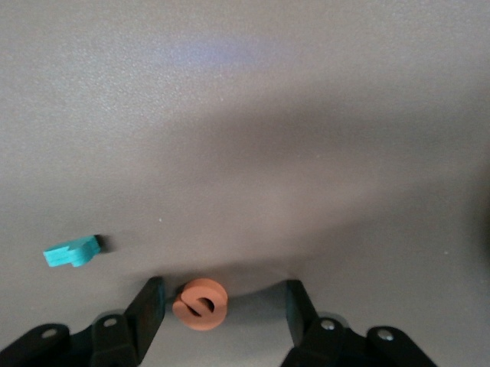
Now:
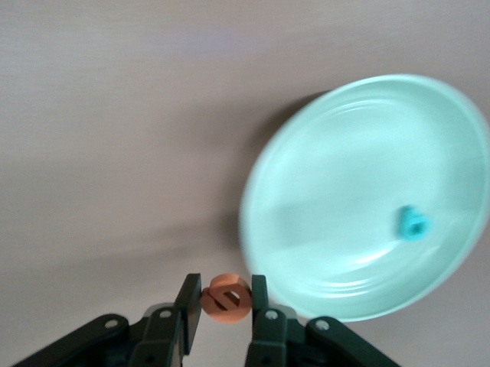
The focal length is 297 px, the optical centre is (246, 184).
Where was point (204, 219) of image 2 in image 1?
[453, 220]
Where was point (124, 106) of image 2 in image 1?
[350, 34]
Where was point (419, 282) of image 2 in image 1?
out of view
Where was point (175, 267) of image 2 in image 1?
[397, 298]
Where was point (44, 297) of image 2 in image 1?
[206, 336]
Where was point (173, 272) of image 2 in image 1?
[392, 305]
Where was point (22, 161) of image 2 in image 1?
[194, 133]
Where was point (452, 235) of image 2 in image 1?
out of view
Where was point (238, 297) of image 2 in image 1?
moved
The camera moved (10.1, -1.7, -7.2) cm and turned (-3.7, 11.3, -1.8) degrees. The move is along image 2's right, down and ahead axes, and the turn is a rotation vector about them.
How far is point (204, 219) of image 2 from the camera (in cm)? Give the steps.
Same point in image 1: (453, 220)
Lens distortion: small
Corrected for the turn = (453, 220) rotated by (3.7, -11.3, 1.8) degrees = (374, 203)
Shift in x = 374 − 204 = 170 px
Pixels from centre = 374 − 246 = 128 px
Depth = (focal length × move right − pixels from centre × move ahead) ÷ shift = (297 × 10.1 − 128 × (-7.2)) ÷ 170 = (2999.7 − (-921.6)) ÷ 170 = 3921.3 ÷ 170 = 23.1 cm
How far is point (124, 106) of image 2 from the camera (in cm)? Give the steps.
Same point in image 1: (350, 34)
Lens distortion: small
Corrected for the turn = (350, 34) rotated by (3.7, -11.3, 1.8) degrees = (295, 20)
Shift in x = 295 − 124 = 171 px
Pixels from centre = 295 − 246 = 49 px
Depth = (focal length × move right − pixels from centre × move ahead) ÷ shift = (297 × 10.1 − 49 × (-7.2)) ÷ 171 = (2999.7 − (-352.8)) ÷ 171 = 3352.5 ÷ 171 = 19.6 cm
